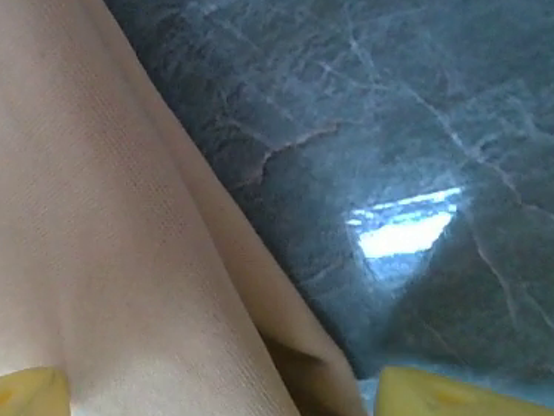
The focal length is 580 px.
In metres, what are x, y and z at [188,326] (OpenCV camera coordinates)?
(-0.014, 0.018, 0.089)

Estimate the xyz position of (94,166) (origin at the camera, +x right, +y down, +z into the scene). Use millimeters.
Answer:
(-27, -6, 83)

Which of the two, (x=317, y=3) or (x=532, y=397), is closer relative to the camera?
(x=317, y=3)

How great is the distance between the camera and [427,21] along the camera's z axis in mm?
70

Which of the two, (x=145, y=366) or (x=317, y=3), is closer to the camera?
(x=317, y=3)

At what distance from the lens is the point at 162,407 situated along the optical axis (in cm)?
9.9

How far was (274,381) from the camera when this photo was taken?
3.66 inches

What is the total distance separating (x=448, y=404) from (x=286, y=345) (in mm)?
28

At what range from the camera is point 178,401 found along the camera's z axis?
97mm

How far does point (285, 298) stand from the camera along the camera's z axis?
97mm

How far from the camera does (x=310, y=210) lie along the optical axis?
0.09 meters

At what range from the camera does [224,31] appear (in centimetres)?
7.8

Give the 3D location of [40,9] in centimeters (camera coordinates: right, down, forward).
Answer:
(-3.2, -2.7, 7.5)

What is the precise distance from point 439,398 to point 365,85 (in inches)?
1.72

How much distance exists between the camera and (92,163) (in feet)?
0.27

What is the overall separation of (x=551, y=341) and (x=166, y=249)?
2.31 inches

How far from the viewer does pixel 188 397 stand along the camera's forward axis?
0.312ft

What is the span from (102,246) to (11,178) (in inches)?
0.76

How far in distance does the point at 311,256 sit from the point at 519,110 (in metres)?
0.04
